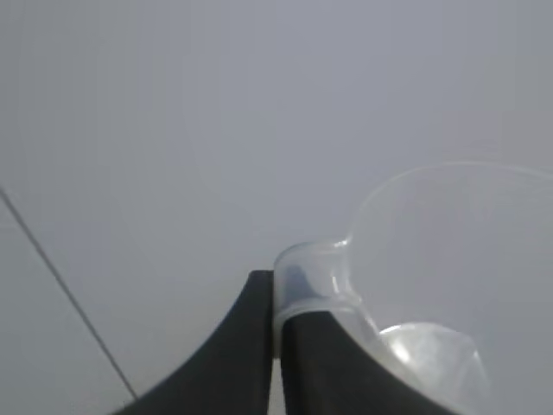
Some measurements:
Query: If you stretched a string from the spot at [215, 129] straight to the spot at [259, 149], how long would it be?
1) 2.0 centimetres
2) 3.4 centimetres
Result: 2
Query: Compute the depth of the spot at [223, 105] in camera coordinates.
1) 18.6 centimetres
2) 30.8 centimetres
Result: 2
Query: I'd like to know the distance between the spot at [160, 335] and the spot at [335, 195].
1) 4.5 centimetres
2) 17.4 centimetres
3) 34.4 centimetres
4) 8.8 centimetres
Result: 2
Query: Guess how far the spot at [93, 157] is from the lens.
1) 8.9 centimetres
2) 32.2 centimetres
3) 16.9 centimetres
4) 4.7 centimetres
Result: 2
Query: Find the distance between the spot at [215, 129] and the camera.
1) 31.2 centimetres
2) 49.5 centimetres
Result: 1
